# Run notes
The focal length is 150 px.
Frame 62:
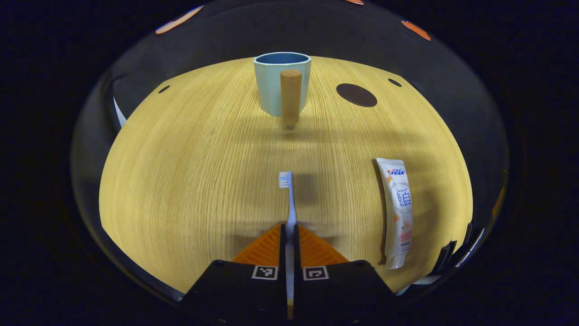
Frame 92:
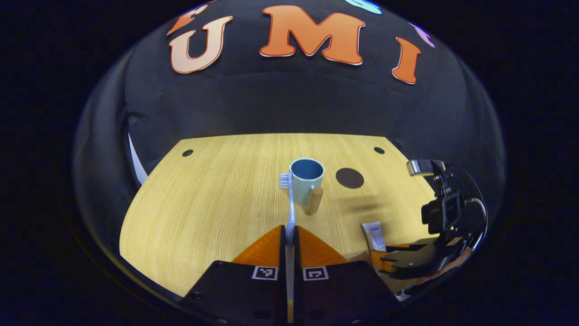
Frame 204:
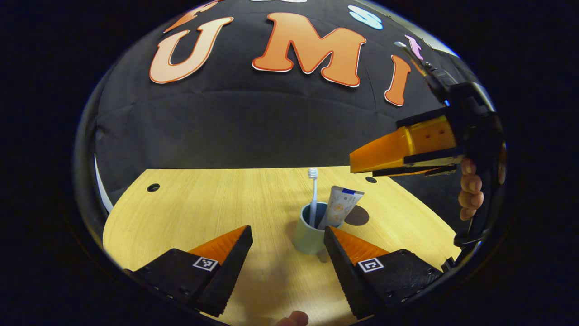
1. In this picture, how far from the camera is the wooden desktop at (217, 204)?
356 millimetres
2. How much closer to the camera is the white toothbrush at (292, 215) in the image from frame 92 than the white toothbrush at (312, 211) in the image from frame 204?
104 millimetres
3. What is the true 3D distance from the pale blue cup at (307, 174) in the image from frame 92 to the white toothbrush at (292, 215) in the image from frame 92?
245 millimetres
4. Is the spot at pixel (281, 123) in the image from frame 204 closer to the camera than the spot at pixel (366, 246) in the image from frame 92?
no
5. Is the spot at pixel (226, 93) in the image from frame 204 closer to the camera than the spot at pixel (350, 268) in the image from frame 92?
no
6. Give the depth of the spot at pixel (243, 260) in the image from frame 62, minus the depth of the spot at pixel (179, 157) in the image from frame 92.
-435 millimetres
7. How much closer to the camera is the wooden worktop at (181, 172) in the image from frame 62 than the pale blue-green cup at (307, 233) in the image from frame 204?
45 millimetres
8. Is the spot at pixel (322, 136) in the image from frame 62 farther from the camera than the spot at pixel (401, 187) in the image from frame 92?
no
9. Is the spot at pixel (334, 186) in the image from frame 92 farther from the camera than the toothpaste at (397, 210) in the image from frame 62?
yes
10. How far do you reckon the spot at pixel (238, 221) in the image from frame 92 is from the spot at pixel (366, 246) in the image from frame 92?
326 millimetres
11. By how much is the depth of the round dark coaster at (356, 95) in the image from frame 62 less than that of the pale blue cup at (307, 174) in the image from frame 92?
126 millimetres
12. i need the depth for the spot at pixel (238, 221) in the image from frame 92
323 millimetres
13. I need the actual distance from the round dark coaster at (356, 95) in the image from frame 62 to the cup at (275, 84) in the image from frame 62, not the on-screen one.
202 millimetres
